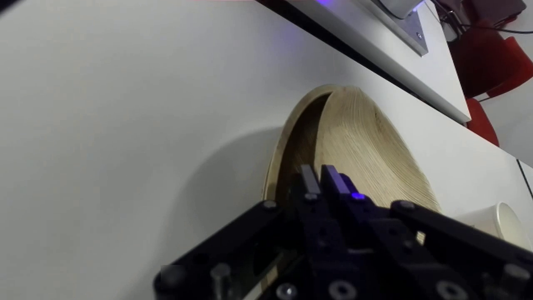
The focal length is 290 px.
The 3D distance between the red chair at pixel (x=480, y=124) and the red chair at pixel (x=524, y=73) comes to 35.1 cm.
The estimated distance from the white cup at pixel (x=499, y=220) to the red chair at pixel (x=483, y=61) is 149.0 cm.
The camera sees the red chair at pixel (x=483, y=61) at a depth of 140.0 cm.
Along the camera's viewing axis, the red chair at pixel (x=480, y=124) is 175.8 cm out.
